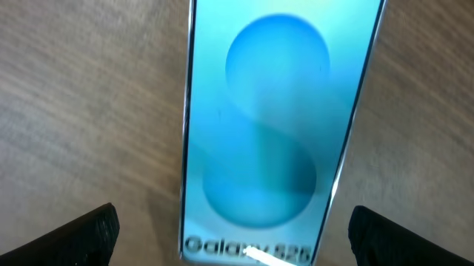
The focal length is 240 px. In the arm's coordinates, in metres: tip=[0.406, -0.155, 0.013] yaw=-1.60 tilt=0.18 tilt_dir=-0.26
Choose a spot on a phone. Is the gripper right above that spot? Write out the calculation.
Phone: pixel (280, 50)
Spot straight below the gripper: (233, 196)
Gap right in the image ≈ 0.017 m
Gap up in the image ≈ 0.065 m
Image right, in the arm's axes = (cos(yaw), sin(yaw)) = (cos(-1.60), sin(-1.60)) = (-0.029, -1.000)
Image up, in the arm's axes = (-sin(yaw), cos(yaw)) = (1.000, -0.029)
Move = gap right × image right + gap up × image up = 0.017 × (-0.029, -1.000) + 0.065 × (1.000, -0.029) = (0.065, -0.019) m
New position = tip + move = (0.406, -0.155) + (0.065, -0.019) = (0.471, -0.174) m
Distance to move = √(0.065² + (-0.019)²) = 0.068 m
Lined up (within 0.02 m)? 0.068 ≥ 0.02, so no
